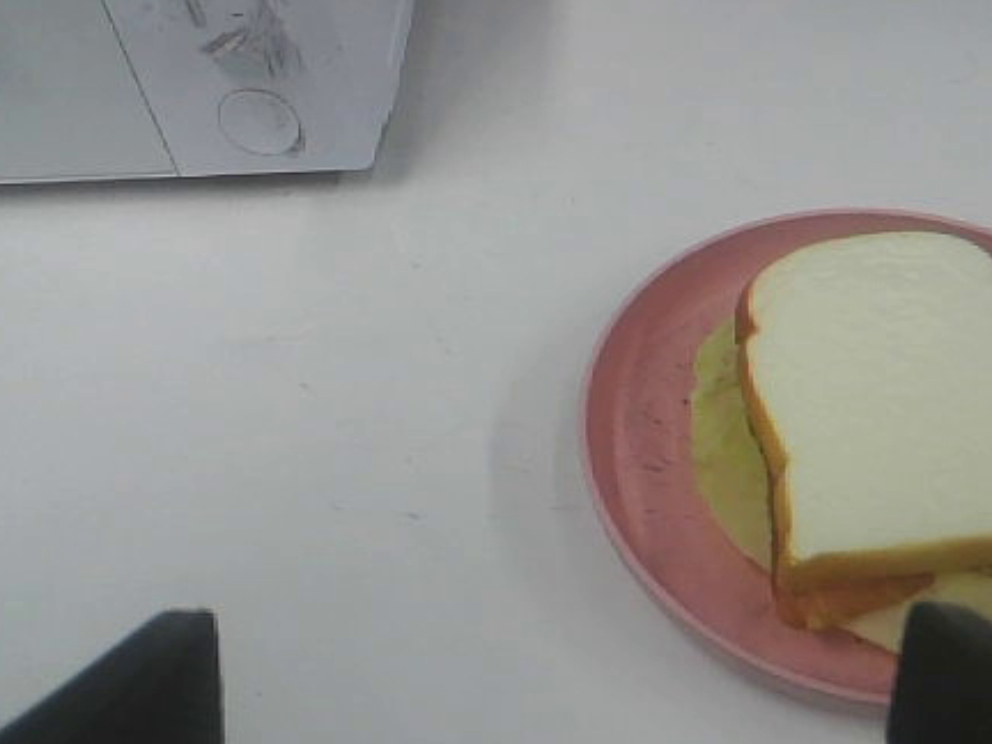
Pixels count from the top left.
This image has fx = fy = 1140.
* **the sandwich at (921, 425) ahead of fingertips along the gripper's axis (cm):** 23.7
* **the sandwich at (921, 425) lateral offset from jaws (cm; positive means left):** -12.2
